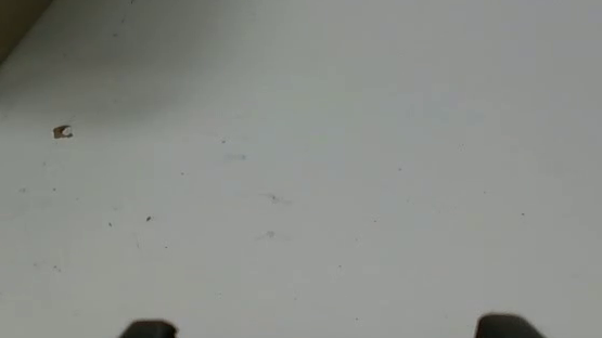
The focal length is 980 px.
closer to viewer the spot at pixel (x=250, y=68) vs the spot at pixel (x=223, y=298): the spot at pixel (x=223, y=298)
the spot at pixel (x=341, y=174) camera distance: 40 centimetres
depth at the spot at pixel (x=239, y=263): 36 centimetres
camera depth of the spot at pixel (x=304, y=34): 50 centimetres
